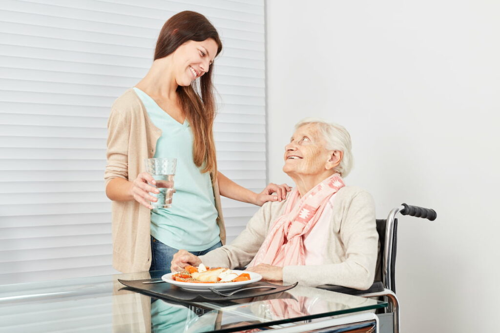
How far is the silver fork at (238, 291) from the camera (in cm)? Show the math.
Endpoints: (211, 291), (276, 288)
Actual span ≈ 14.5 cm
Span in pixels = √((276 - 211)² + (291 - 288)²) = 65 px
Focal length ≈ 500 px
Distance = focal length × actual span / span in pixels = 500 × 14.5 / 65 = 111.5 cm
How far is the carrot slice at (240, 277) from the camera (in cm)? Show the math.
Endpoints: (232, 280), (250, 277)
Actual span ≈ 4.4 cm
Span in pixels = √((250 - 232)² + (280 - 277)²) = 18 px
Distance = focal length × actual span / span in pixels = 500 × 4.4 / 18 = 122.2 cm
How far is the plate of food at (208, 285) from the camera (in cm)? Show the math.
Endpoints: (169, 283), (261, 275)
Actual span ≈ 22.4 cm
Span in pixels = √((261 - 169)² + (283 - 275)²) = 92 px
Distance = focal length × actual span / span in pixels = 500 × 22.4 / 92 = 121.7 cm
